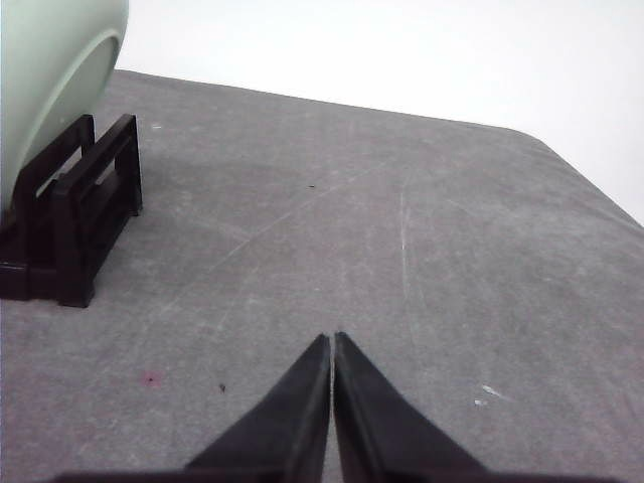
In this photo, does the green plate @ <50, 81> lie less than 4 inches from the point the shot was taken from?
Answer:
Nope.
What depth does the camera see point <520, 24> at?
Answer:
25.7 inches.
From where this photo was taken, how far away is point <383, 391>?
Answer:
3.6 inches.
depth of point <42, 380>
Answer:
9.0 inches.
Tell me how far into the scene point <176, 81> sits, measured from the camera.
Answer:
25.8 inches.
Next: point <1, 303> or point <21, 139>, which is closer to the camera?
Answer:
Point <21, 139>.
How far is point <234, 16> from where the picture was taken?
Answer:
24.8 inches.
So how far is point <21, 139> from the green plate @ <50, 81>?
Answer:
1.2 inches.
